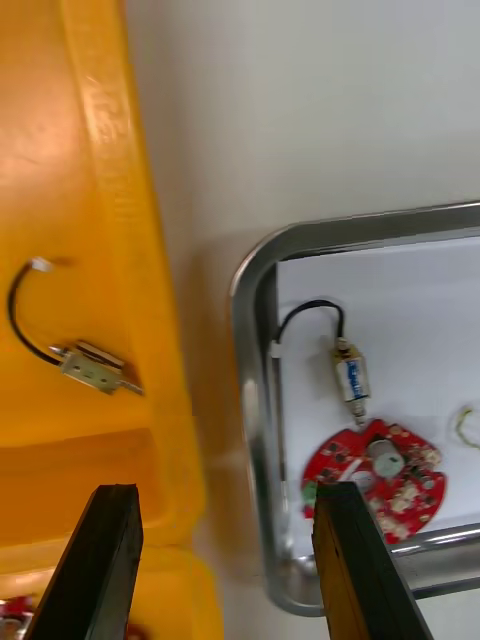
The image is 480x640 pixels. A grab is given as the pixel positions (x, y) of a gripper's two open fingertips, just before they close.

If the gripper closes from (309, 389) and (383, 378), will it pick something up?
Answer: Yes

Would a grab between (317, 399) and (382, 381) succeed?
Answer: Yes

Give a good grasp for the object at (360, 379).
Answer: [[317, 392], [379, 373]]

